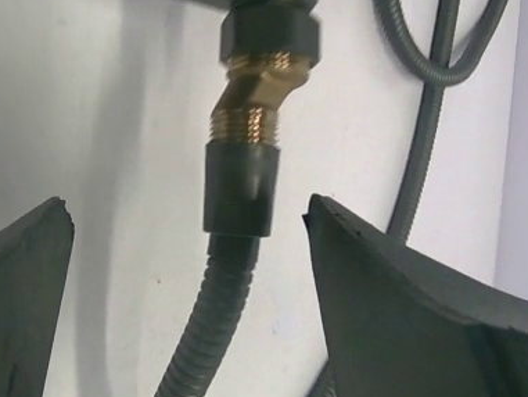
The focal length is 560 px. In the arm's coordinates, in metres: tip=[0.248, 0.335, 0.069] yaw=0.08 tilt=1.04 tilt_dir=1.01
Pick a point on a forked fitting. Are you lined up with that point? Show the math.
Forked fitting: pixel (270, 31)
Spot straight below the gripper: (42, 172)
Error right in the picture ≈ 0.023 m
Error up in the picture ≈ 0.046 m
Picture right, in the arm's axes = (cos(yaw), sin(yaw)) = (cos(0.08), sin(0.08)) = (0.997, 0.080)
Picture up, in the arm's axes = (-sin(yaw), cos(yaw)) = (-0.080, 0.997)
Move = error right × picture right + error up × picture up = 0.023 × (0.997, 0.080) + 0.046 × (-0.080, 0.997) = (0.019, 0.048) m
Target = tip + move = (0.248, 0.335) + (0.019, 0.048) = (0.267, 0.383) m
Length of the move = √(0.019² + 0.048²) = 0.052 m
Lined up (within 0.02 m)? 0.052 ≥ 0.02, so no
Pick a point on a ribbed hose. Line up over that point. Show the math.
Ribbed hose: pixel (225, 288)
Spot straight below the gripper: (42, 172)
Error right in the picture ≈ 0.009 m
Error up in the picture ≈ -0.024 m
Picture right, in the arm's axes = (cos(yaw), sin(yaw)) = (cos(0.08), sin(0.08)) = (0.997, 0.080)
Picture up, in the arm's axes = (-sin(yaw), cos(yaw)) = (-0.080, 0.997)
Move = error right × picture right + error up × picture up = 0.009 × (0.997, 0.080) + (-0.024) × (-0.080, 0.997) = (0.011, -0.023) m
Target = tip + move = (0.248, 0.335) + (0.011, -0.023) = (0.259, 0.312) m
Length of the move = √(0.011² + (-0.023)²) = 0.025 m
Lined up before the move (within 0.02 m)? 0.025 ≥ 0.02, so no
